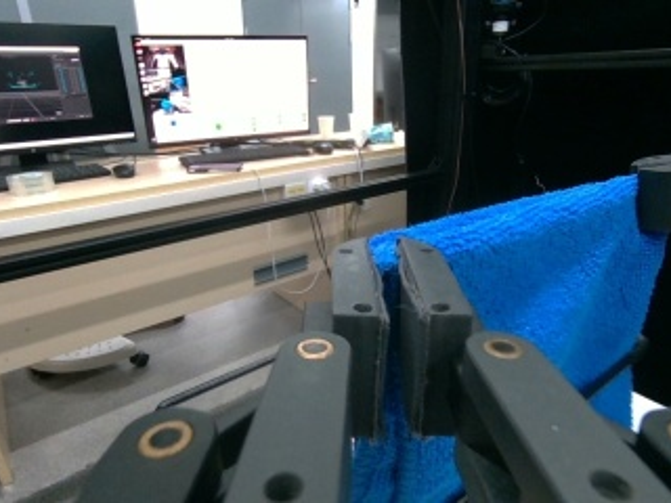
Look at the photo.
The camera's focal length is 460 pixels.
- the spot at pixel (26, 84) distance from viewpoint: 1.29 m
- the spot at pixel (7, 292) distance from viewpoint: 1.10 m
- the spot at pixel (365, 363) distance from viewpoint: 0.08 m
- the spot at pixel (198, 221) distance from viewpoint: 0.98 m
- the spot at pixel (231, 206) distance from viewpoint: 1.34 m
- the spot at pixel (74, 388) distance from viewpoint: 1.55 m
